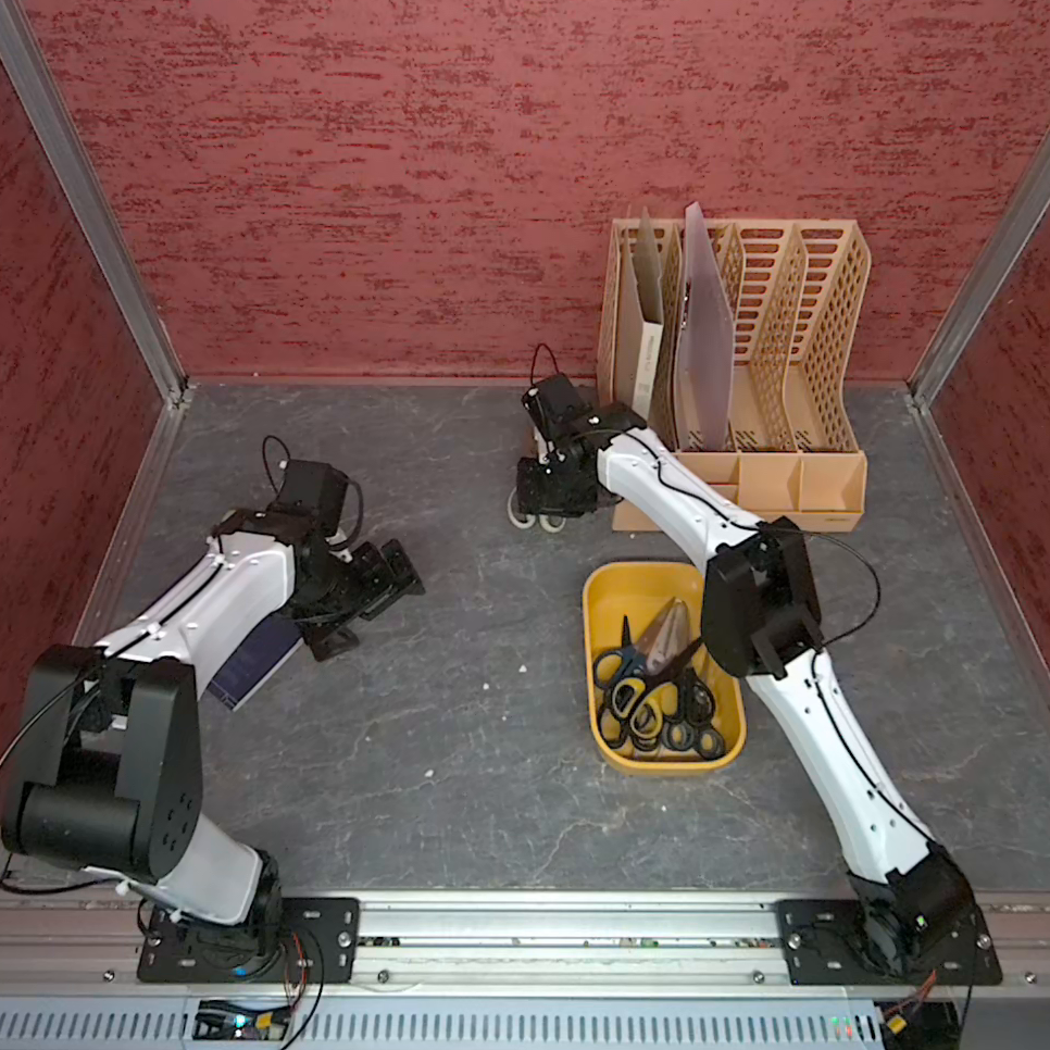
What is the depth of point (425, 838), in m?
0.817
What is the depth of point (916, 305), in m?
1.164
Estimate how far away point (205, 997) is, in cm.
73.1
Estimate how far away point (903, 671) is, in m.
0.944
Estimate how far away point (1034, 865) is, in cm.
81.1
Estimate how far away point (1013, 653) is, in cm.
97.2
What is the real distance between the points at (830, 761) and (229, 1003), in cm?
60.3
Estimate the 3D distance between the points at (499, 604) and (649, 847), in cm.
32.4
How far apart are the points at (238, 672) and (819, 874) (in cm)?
66.9
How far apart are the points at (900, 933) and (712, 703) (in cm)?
27.4
